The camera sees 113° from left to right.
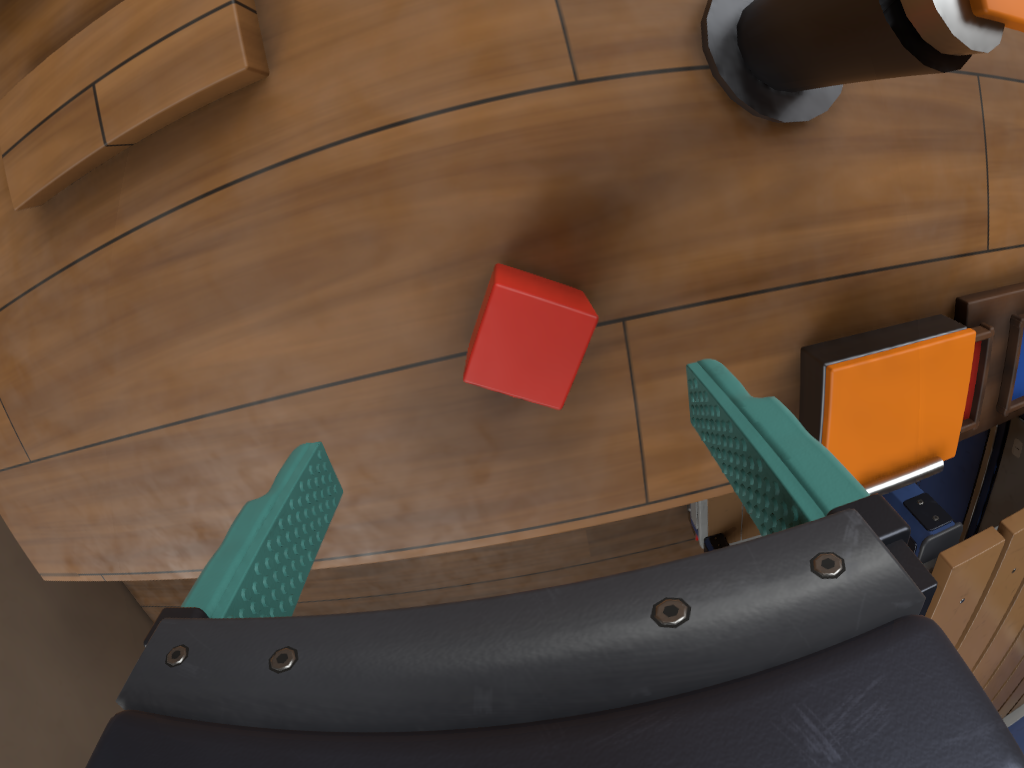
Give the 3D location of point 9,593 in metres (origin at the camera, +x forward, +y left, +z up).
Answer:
(0.909, 1.459, -0.608)

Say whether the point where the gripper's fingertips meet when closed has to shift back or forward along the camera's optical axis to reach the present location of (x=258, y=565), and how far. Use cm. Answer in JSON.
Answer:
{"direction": "back", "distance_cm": 5.0}

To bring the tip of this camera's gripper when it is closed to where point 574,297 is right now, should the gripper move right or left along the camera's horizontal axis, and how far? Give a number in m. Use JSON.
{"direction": "right", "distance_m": 0.033}

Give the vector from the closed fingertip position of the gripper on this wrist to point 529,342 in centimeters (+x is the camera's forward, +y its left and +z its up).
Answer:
(8.1, -1.0, 3.3)

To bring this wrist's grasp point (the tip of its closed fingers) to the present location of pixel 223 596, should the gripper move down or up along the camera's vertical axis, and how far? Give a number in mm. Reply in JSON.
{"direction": "down", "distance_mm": 30}

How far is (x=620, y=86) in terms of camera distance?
23.0 cm

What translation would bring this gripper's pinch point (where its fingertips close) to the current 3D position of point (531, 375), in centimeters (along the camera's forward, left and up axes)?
(8.8, -1.1, 1.8)

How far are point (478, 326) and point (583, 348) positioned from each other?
0.162 ft

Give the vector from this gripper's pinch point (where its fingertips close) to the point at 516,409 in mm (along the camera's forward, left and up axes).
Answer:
(150, -5, 0)

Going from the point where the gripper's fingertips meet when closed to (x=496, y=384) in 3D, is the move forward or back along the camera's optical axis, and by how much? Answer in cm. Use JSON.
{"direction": "forward", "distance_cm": 8.9}

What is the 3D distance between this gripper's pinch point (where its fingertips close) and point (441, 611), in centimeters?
9.1

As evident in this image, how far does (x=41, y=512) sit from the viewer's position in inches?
13.48

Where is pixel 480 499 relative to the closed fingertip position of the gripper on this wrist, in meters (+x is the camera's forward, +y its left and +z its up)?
(0.176, 0.018, -0.060)

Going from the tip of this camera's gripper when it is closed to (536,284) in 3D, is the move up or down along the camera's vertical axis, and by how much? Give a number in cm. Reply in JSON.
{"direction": "up", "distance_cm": 6.2}

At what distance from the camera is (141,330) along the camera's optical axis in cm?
27.6

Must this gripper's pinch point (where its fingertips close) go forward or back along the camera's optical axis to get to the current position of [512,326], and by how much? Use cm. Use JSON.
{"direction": "forward", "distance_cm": 7.8}

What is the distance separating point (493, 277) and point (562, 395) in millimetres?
64

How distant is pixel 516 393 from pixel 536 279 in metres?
0.060

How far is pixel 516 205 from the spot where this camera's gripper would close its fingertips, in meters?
0.148

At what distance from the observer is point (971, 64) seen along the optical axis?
205mm
